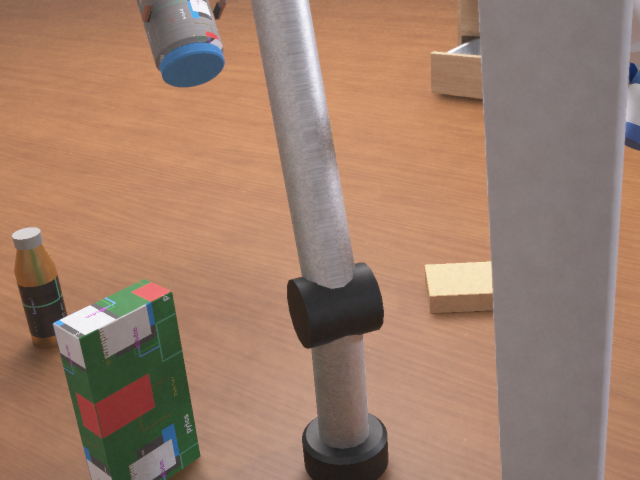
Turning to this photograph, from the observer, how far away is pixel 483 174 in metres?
1.332

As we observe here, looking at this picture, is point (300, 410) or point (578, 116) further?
point (300, 410)

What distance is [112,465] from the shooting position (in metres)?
0.702

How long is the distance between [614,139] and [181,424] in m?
0.539

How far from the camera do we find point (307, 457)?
2.396 feet

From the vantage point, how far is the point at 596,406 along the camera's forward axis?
1.246 ft

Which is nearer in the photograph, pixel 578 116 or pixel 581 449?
pixel 578 116

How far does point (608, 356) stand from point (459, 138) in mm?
1144

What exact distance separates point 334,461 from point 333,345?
0.352 ft

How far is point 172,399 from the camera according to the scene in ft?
2.406

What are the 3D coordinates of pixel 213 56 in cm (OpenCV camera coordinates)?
(-12.5, -21.5, 99.7)

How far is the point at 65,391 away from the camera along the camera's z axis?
888 millimetres

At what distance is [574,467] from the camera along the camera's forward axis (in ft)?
1.303

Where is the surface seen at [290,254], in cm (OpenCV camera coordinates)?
(-3.9, 1.9, 113.3)

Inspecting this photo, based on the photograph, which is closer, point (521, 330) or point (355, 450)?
point (521, 330)

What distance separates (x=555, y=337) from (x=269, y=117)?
137.0cm

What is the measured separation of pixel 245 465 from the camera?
2.506ft

